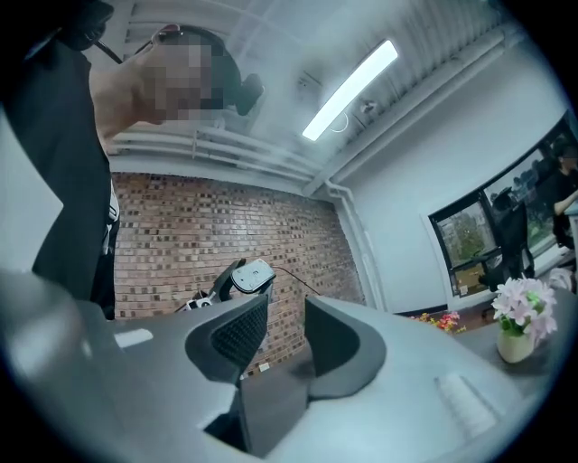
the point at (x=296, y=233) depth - 184.9 cm.
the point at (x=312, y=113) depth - 149.4 cm.
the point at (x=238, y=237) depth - 138.6 cm.
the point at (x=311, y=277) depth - 167.3 cm.
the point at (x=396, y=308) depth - 157.7 cm.
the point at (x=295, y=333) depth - 125.1 cm.
